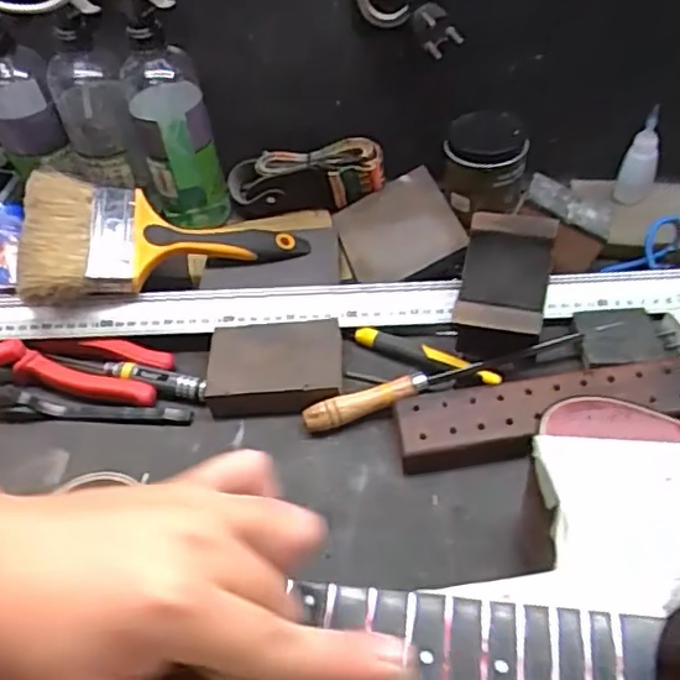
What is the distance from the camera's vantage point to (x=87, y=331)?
22.45 inches

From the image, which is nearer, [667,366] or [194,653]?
[194,653]

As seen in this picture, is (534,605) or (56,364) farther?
(56,364)

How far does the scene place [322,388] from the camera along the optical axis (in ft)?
1.678

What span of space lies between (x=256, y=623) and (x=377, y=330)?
32.8 centimetres

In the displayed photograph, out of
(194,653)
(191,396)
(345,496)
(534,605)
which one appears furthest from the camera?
(191,396)

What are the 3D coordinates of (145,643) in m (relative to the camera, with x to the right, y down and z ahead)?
(-0.067, 0.105, 0.241)

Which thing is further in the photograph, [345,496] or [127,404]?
[127,404]

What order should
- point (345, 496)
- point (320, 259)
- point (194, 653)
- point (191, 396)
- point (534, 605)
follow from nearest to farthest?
point (194, 653), point (534, 605), point (345, 496), point (191, 396), point (320, 259)

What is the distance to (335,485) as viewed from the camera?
0.482m

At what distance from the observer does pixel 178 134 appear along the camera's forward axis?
25.16 inches

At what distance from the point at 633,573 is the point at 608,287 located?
0.302 metres

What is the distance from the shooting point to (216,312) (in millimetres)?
564

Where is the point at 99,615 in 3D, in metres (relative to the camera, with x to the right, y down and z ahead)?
(-0.082, 0.094, 0.239)

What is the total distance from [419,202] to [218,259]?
0.606ft

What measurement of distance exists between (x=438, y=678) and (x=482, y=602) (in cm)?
3.8

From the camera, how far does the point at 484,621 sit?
11.75 inches

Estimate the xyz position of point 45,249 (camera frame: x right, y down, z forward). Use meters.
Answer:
(-0.233, -0.072, 0.552)

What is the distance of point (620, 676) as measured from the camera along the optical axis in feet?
0.923

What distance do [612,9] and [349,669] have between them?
0.507 m

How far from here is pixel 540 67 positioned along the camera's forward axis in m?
0.585

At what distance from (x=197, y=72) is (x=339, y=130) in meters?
0.144

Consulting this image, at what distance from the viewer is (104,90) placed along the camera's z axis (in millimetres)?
619
